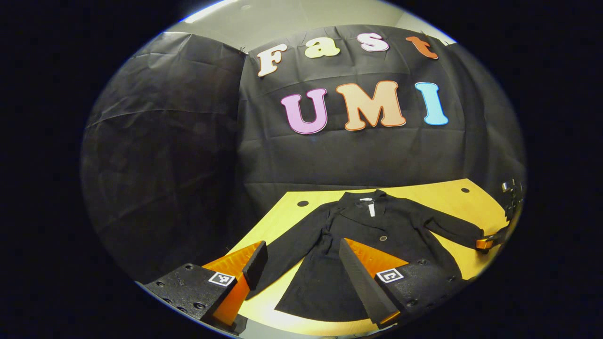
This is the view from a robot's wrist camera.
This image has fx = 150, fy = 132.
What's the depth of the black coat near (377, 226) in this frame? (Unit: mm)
Maybe 393 mm.
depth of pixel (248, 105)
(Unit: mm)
That's 932 mm.
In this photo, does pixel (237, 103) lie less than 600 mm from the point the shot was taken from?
No.
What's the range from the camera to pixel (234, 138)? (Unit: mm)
Depth: 923 mm.
